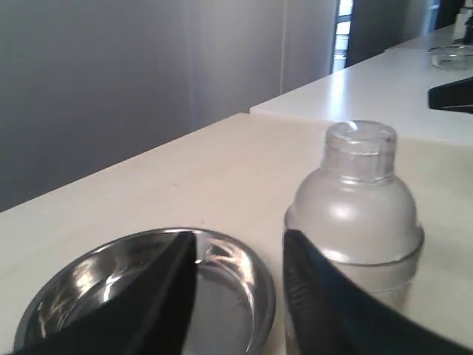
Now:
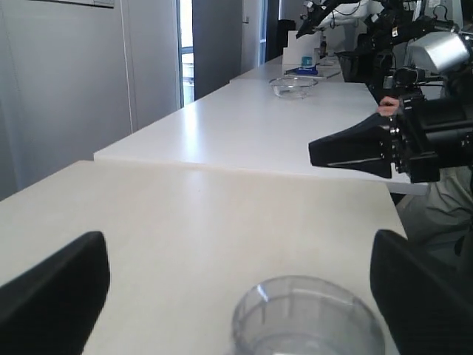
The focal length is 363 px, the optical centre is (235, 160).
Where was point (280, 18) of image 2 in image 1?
out of view
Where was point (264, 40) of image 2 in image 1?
[436, 6]
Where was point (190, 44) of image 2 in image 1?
[348, 12]
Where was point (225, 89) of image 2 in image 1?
[380, 57]
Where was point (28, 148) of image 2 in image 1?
[202, 101]
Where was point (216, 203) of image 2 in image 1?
hidden
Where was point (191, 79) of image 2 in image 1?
[344, 51]
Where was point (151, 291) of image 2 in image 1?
[289, 202]
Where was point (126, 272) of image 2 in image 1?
[271, 188]
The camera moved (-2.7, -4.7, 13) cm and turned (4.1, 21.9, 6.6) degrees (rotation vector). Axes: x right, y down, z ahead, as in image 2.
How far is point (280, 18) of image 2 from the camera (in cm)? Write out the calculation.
In image 1: out of view, so can't triangulate
Depth by eye ≈ 427.3 cm
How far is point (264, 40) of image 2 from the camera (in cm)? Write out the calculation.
In image 1: (436, 6)
Lens distortion: small
Corrected for the turn = (436, 6) rotated by (-4.1, -21.9, -6.6) degrees = (263, 39)
Shift in x = 263 - 264 = -1 px, too small to triangulate
Depth by eye ≈ 412.4 cm
